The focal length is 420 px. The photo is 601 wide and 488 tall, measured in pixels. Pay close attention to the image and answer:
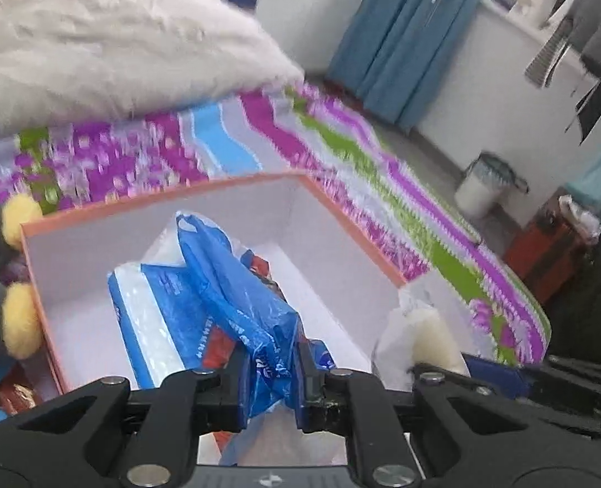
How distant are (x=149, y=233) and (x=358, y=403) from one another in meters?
0.342

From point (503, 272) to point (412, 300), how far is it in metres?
0.561

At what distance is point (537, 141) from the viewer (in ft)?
6.053

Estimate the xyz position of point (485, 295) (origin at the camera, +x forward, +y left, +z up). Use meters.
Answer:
(0.624, -0.301, -0.081)

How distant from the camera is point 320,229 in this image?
18.31 inches

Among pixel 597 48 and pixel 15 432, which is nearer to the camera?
pixel 15 432

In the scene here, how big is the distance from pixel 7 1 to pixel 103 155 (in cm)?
57.2

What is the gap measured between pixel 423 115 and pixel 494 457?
243.4 centimetres

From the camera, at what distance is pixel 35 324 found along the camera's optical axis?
268 mm

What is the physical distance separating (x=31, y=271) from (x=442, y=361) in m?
0.279

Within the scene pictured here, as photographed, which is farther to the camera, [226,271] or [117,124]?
[117,124]

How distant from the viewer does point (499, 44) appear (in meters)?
1.799

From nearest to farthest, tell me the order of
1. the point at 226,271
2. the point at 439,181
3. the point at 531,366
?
the point at 226,271 < the point at 531,366 < the point at 439,181

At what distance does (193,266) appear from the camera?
16.6 cm

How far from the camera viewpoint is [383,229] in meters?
0.633

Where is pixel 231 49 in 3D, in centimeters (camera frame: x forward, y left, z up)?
(82.5, 14.3, 42.3)

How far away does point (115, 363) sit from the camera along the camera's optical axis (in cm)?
35.2

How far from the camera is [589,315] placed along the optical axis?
1.236m

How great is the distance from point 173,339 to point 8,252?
0.860 ft

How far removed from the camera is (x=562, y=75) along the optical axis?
161.0 cm

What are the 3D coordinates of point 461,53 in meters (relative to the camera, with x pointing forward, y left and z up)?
(1.961, -0.880, 1.030)

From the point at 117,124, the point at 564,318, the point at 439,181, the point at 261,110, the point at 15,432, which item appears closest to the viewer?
the point at 15,432

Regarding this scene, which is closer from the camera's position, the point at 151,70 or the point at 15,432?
the point at 15,432
